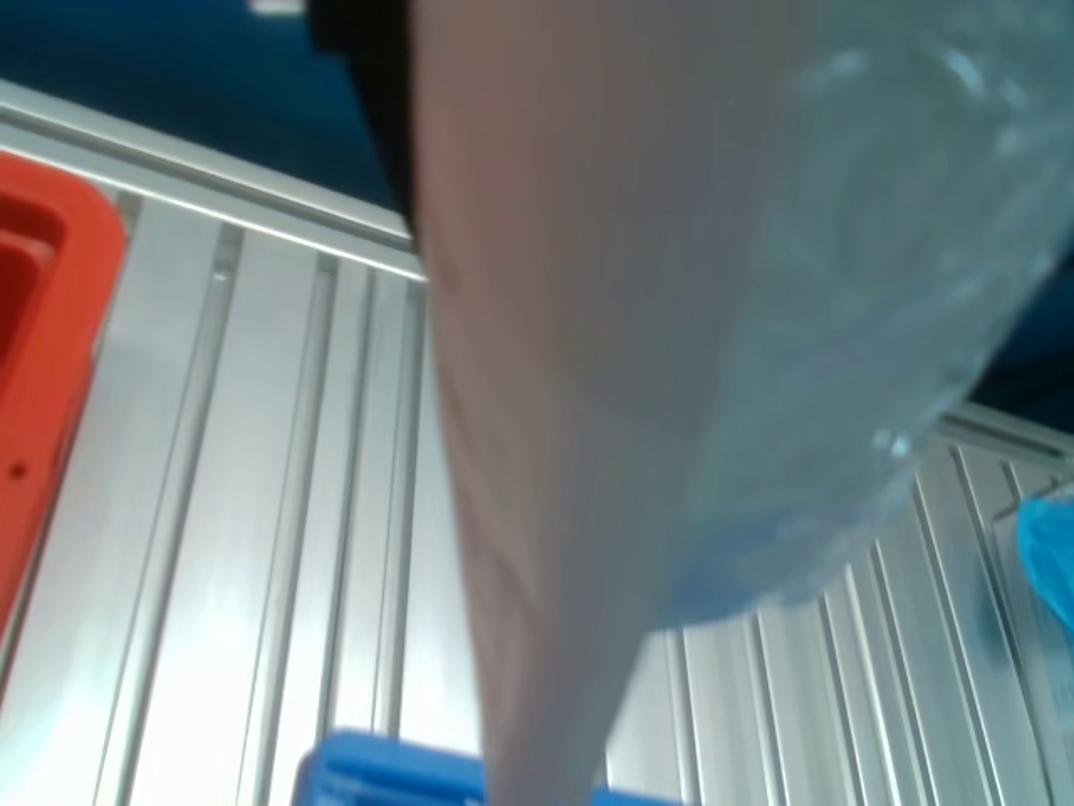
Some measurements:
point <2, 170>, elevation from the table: 7 cm
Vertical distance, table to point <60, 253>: 7 cm
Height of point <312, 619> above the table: 0 cm
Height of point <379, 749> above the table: 13 cm
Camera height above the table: 33 cm
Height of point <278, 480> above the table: 0 cm
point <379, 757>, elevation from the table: 13 cm
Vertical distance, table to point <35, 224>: 7 cm
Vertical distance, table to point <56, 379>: 8 cm
